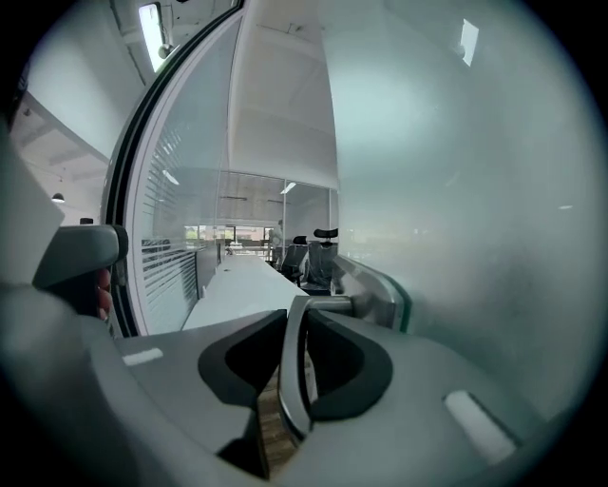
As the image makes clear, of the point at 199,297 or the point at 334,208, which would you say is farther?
the point at 334,208

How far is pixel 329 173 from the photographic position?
142.09 inches

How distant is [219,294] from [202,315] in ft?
0.893

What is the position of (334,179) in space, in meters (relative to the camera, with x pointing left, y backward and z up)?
(-0.929, -3.733, 1.759)

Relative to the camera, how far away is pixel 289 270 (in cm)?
264.5

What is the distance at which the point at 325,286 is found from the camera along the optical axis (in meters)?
1.899

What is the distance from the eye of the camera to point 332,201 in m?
3.826

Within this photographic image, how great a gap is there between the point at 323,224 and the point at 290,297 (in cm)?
311.6

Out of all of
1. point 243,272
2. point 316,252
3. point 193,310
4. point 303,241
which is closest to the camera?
point 193,310

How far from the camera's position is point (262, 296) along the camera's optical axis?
0.841 metres

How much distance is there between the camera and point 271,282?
43.83 inches

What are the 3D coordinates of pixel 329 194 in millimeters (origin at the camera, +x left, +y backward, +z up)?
(-762, -3779, 1321)

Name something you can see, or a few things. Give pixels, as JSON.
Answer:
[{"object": "metal door handle", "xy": [294, 366]}]

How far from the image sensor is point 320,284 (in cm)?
195.0

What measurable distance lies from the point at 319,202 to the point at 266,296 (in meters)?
3.245

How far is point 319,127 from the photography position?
2.990 meters

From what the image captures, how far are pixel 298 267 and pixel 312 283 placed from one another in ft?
2.413

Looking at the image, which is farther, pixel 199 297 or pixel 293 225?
pixel 293 225
